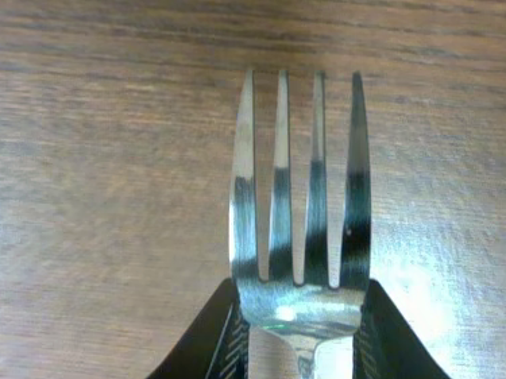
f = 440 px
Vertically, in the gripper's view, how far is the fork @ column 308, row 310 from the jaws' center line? Down: 0.1 cm.
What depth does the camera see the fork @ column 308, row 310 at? About 9.3 cm.
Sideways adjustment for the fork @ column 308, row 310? Right: 0.3 cm.
